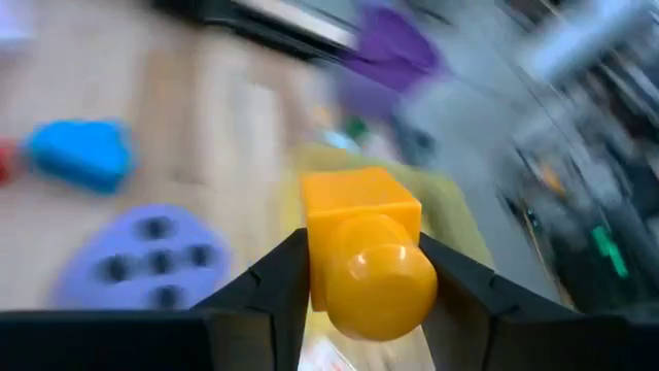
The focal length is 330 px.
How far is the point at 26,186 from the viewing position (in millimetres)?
258

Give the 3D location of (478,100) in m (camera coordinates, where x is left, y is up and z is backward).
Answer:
(-1.653, 0.954, -3.732)

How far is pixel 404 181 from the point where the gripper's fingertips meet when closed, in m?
0.354

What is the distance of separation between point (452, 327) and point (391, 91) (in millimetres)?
470

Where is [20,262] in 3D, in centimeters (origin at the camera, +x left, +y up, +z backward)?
(21.4, -5.2, -23.0)

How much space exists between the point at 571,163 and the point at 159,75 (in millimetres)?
3773

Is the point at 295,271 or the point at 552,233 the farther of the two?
the point at 552,233

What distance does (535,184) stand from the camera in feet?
9.937

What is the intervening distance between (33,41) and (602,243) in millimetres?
2976

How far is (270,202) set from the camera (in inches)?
14.66

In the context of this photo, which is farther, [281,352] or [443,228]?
[443,228]

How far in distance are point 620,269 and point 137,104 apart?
2.844 meters

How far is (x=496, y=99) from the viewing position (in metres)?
3.885

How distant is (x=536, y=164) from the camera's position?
3.220 meters

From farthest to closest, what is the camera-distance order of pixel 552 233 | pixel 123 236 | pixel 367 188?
pixel 552 233, pixel 123 236, pixel 367 188

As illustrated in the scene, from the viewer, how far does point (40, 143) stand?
252mm

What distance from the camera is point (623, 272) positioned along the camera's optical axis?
2.157 metres

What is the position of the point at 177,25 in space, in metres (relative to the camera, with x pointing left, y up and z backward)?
(0.210, 0.222, -0.460)

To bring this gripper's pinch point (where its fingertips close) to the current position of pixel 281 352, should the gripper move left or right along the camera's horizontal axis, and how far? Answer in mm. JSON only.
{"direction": "left", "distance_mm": 20}

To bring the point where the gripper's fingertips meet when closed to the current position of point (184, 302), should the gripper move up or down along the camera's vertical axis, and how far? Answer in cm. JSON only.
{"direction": "down", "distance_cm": 5.0}

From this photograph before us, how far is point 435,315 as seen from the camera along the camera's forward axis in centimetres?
8.4

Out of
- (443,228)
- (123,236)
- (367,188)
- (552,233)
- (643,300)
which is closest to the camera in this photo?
(367,188)

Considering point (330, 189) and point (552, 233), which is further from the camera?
point (552, 233)

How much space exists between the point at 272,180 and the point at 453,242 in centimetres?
25.8

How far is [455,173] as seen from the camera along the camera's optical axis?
99.34 inches

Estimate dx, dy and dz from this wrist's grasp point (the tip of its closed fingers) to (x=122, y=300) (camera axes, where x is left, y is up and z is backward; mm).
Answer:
(123, -43, -72)

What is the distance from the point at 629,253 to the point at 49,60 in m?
2.931
